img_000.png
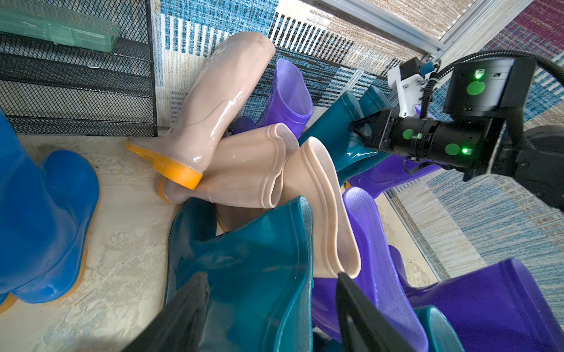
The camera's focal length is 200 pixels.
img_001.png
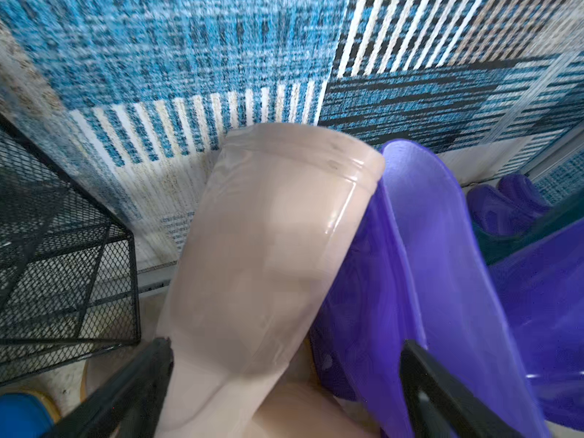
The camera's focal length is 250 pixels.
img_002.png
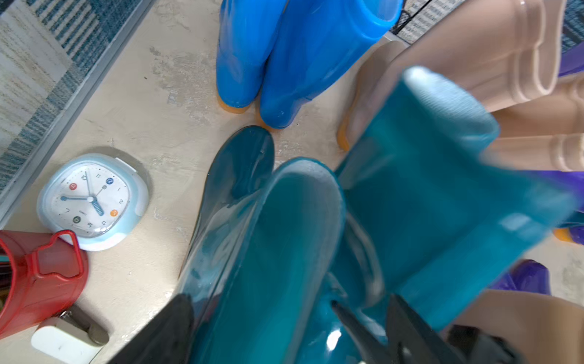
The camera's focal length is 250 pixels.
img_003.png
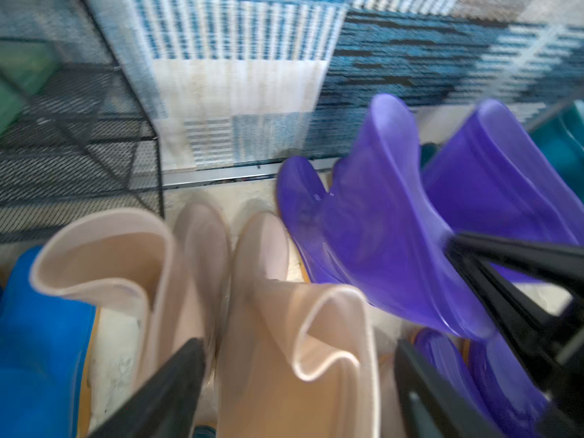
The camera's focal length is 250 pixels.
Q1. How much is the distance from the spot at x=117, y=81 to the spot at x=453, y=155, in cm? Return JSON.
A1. {"answer_cm": 34.8}

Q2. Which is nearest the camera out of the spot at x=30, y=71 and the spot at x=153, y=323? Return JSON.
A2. {"answer": "spot at x=153, y=323"}

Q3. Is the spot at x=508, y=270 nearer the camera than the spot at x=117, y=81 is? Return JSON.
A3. {"answer": true}

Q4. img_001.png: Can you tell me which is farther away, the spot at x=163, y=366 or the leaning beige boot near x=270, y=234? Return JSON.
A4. {"answer": "leaning beige boot near x=270, y=234"}

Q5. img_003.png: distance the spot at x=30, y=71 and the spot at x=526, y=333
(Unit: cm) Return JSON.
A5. {"answer_cm": 39.0}

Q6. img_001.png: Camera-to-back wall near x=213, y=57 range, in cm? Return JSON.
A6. {"answer_cm": 17.1}

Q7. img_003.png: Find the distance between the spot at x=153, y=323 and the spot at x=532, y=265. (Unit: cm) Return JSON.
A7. {"answer_cm": 18.9}

